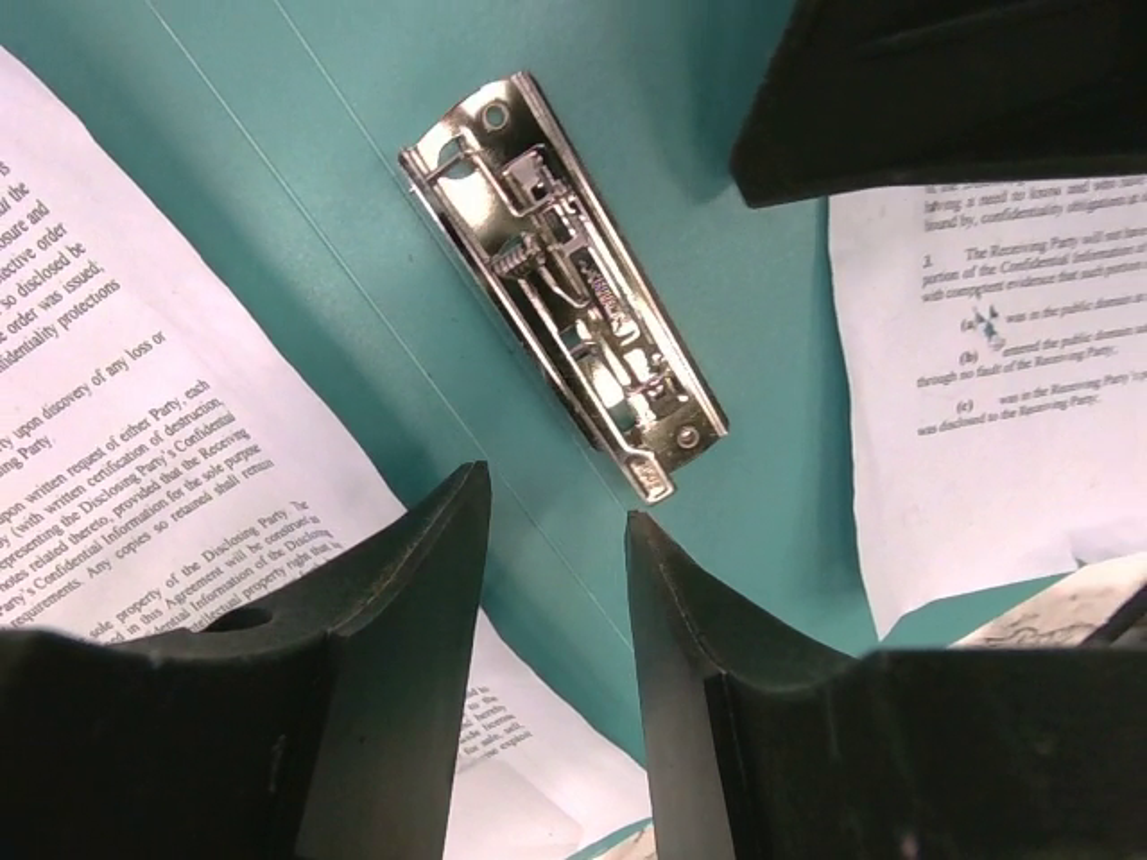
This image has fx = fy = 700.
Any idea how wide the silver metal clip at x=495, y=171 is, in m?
0.032 m, roughly.
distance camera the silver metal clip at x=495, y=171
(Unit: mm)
I'd say 149 mm.
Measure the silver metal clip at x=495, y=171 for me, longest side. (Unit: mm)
It's about 97 mm long.
